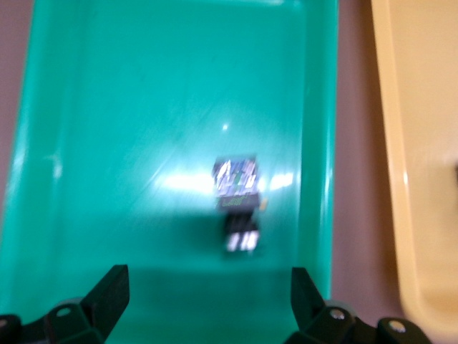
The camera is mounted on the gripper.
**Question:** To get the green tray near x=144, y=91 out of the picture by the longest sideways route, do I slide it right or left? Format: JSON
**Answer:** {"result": "right"}

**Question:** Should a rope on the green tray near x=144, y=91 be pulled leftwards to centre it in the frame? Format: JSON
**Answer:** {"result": "no"}

